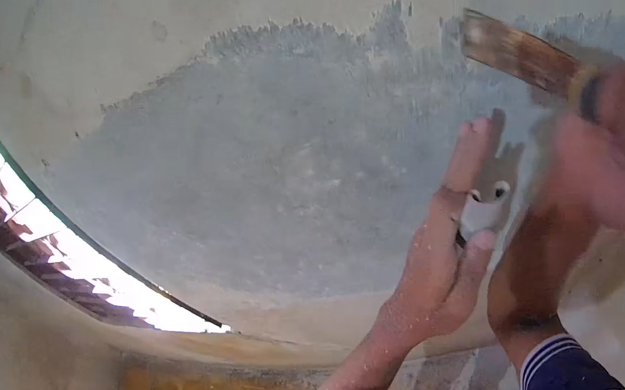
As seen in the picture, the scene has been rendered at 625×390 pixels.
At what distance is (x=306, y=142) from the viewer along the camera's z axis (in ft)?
0.888

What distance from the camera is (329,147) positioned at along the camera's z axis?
0.275 metres

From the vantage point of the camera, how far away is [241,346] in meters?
0.909

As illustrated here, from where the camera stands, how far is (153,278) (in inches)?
20.52

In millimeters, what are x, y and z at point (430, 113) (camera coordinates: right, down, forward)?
(97, -70, 236)

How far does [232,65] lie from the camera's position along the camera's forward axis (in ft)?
0.689

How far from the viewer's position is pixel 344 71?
0.212 m

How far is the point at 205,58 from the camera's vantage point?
0.670ft

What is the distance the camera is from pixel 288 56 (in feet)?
0.669

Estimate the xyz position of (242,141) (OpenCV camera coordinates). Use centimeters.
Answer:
(-6.5, -4.9, 27.2)

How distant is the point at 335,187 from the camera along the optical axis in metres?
0.316

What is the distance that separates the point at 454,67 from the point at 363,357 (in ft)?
0.943

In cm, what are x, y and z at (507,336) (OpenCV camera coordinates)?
(22.0, 16.9, 27.1)
